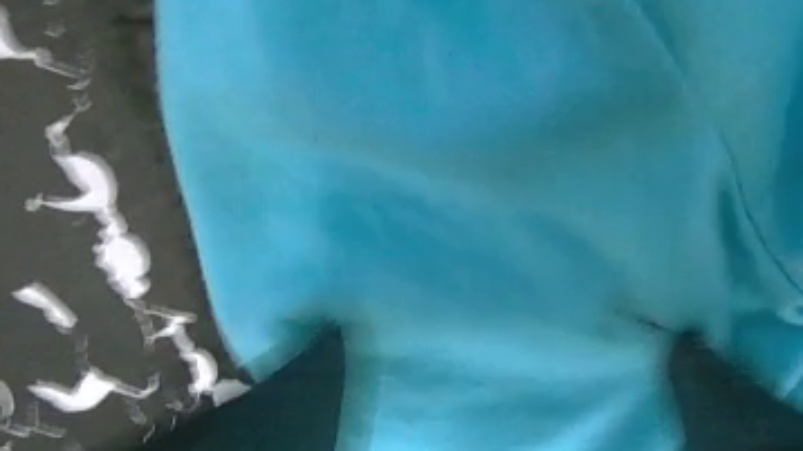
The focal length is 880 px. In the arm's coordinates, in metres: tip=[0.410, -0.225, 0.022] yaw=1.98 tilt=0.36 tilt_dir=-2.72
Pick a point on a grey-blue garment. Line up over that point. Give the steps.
Grey-blue garment: at (792, 23)
Spot straight below the gripper: (512, 348)
Error right in the picture ≈ 0.039 m
Error up in the picture ≈ 0.056 m
Picture right, in the arm's axes = (cos(yaw), sin(yaw)) = (cos(1.98), sin(1.98)) = (-0.398, 0.917)
Picture up, in the arm's axes = (-sin(yaw), cos(yaw)) = (-0.917, -0.398)
Move = error right · picture right + error up · picture up = 0.039 · (-0.398, 0.917) + 0.056 · (-0.917, -0.398) = (-0.067, 0.013) m
Goal = tip + move = (0.410, -0.225) + (-0.067, 0.013) = (0.343, -0.212) m
Length of the move = √((-0.067)² + 0.013²) = 0.068 m
Lined up before the move (within 0.02 m)? 0.068 ≥ 0.02, so no
